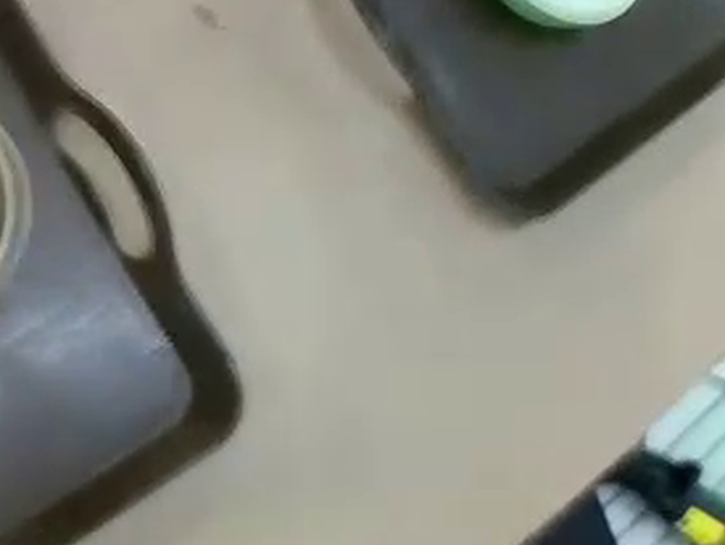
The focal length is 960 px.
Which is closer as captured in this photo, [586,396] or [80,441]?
[80,441]

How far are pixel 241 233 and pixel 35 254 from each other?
0.12 metres

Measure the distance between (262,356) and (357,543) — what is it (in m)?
0.12

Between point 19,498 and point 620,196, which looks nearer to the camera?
point 19,498

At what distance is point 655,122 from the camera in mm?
658

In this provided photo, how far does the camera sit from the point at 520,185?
60.5cm

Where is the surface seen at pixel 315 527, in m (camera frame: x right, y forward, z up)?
(-0.027, 0.536, -0.147)

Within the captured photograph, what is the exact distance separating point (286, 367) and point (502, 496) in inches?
6.64

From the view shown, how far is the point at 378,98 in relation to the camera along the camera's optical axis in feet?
1.87

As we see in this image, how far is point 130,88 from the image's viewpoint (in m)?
0.51

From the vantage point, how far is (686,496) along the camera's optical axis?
718 mm

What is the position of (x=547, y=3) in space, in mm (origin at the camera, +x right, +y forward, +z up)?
(115, 570, 166)

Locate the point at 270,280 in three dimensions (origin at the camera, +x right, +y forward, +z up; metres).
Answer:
(-0.052, 0.535, -0.005)

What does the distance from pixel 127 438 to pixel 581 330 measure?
1.029ft

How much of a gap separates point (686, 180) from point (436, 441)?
279 millimetres

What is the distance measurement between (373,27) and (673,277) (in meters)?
0.29

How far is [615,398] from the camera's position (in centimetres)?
63.8

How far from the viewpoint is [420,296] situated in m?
0.58

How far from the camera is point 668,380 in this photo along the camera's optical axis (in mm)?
656

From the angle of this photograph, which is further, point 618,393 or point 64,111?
point 618,393

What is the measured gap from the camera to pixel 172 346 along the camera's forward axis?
19.72 inches
